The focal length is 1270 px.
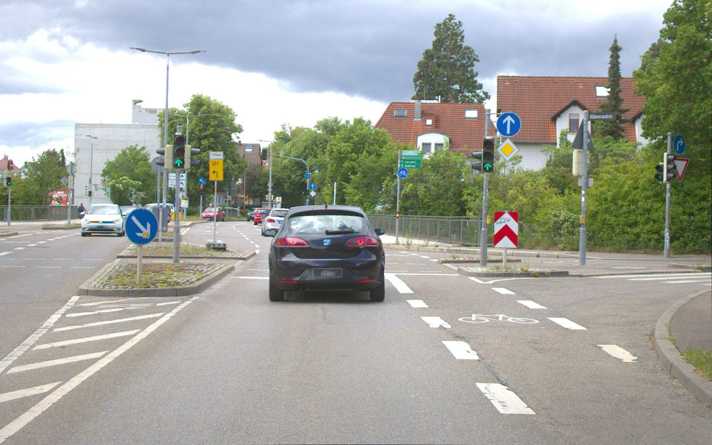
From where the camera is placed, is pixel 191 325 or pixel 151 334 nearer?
pixel 151 334

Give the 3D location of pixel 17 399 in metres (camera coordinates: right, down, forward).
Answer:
(-2.52, 1.35, 9.50)

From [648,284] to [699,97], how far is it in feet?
49.5

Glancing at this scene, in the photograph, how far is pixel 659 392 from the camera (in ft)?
33.7

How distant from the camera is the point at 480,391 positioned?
10031 millimetres

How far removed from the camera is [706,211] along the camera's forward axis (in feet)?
128

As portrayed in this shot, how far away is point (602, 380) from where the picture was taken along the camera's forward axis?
10.8m

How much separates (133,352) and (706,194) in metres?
29.6

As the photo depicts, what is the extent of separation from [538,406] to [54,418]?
351cm

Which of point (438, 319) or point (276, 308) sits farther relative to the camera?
point (276, 308)

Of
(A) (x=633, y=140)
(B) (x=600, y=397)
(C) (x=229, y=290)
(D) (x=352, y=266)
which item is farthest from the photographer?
(A) (x=633, y=140)

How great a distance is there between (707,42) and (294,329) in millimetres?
25800

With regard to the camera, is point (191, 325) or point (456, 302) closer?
point (191, 325)

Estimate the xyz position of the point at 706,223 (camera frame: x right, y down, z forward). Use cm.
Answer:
(1078, 18, 3886)

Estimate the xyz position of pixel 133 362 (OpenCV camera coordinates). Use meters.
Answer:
(-2.03, 1.32, 11.69)

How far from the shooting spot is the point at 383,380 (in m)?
10.8

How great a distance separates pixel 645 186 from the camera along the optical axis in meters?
41.7

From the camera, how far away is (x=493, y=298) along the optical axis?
2006cm

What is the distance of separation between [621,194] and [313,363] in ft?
101

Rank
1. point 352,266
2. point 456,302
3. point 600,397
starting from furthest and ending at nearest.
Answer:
point 456,302 > point 352,266 > point 600,397

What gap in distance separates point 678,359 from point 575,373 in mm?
1201

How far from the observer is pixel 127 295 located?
1975cm

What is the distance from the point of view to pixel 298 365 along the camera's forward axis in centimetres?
1149
